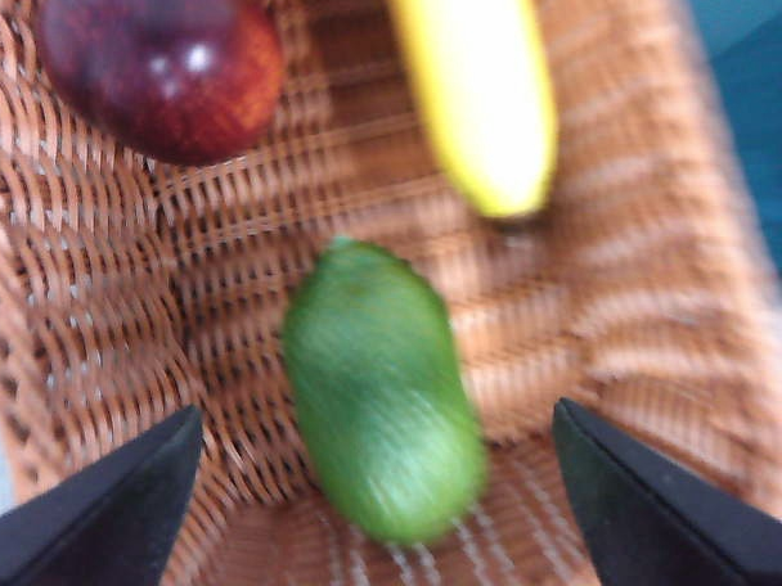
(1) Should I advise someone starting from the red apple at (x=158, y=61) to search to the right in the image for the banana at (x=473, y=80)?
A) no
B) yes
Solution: B
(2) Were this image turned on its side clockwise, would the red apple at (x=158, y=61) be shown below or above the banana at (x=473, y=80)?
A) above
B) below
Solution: A
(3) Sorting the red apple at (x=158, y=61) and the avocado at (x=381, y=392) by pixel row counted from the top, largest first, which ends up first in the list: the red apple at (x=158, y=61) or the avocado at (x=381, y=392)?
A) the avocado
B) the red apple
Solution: A
